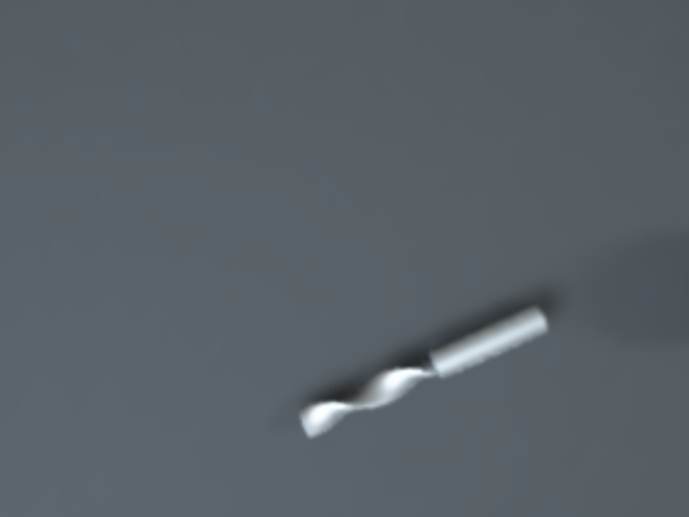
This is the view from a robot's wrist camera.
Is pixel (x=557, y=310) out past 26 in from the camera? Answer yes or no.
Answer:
no
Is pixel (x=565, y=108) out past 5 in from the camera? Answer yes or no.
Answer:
yes
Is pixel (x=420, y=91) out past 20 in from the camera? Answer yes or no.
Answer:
no
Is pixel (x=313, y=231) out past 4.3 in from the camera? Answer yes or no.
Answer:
yes
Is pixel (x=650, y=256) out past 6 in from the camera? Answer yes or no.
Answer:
yes
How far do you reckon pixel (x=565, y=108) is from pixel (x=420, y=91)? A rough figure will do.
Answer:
5 cm
